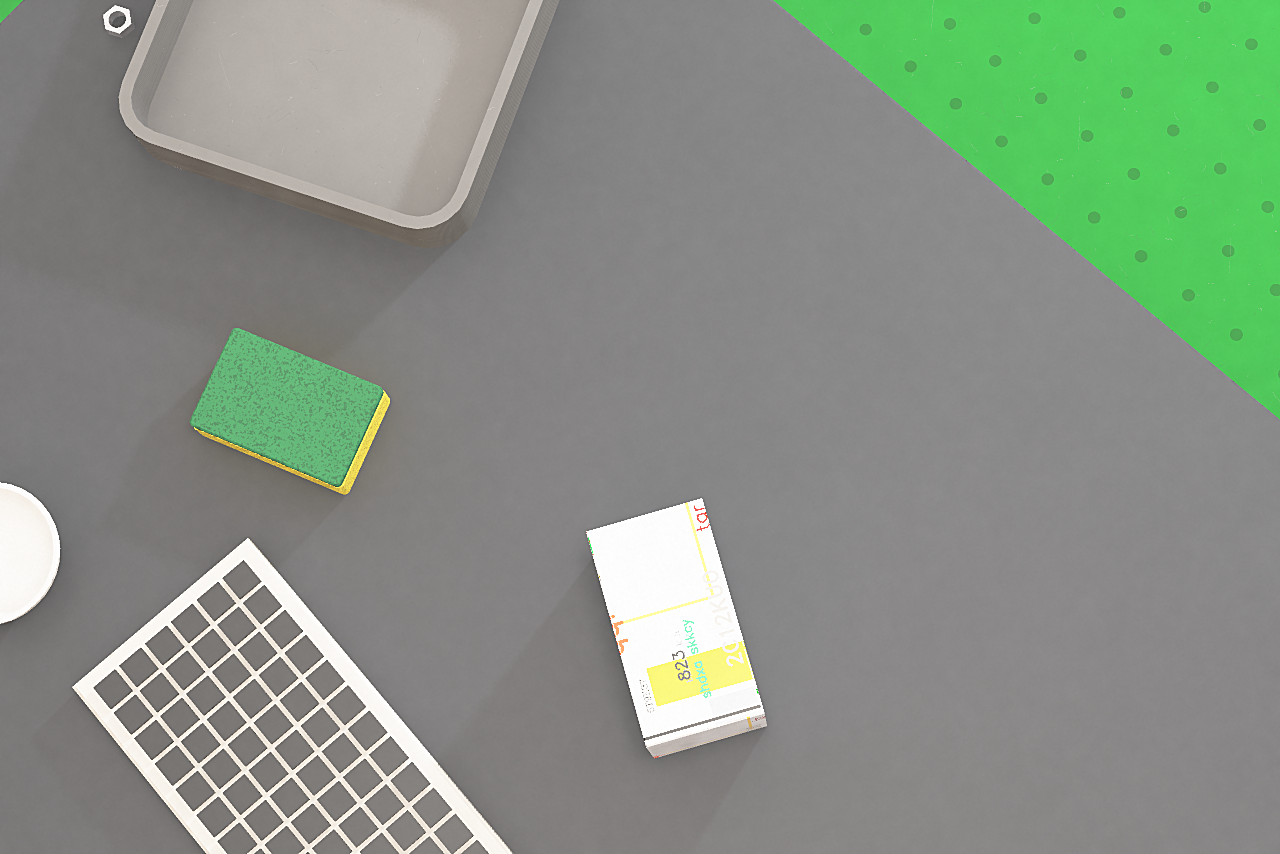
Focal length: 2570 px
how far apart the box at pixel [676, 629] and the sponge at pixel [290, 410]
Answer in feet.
0.9 feet
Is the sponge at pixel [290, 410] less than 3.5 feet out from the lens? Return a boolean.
false
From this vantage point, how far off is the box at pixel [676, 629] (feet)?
4.6 feet
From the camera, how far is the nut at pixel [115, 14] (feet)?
5.1 feet
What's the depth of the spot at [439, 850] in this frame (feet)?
4.7 feet
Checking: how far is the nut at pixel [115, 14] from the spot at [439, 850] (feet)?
1.8 feet
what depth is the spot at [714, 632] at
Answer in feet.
4.6 feet
